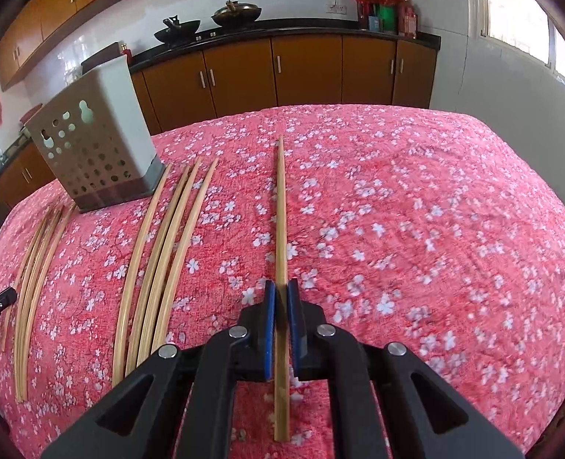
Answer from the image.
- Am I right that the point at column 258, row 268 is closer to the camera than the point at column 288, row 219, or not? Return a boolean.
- True
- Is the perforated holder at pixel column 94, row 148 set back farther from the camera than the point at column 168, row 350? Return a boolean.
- True
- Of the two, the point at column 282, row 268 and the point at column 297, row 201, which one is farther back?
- The point at column 297, row 201.
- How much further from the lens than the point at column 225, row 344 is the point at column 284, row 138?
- 18.2 centimeters.
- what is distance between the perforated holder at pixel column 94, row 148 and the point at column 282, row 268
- 20.2 centimeters.
